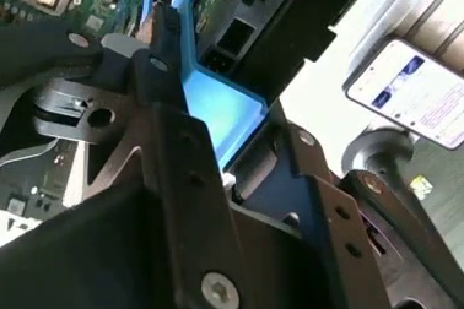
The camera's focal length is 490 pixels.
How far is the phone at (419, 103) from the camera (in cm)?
51.0
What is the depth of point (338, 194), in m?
0.099
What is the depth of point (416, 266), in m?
0.096
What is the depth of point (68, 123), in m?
0.113
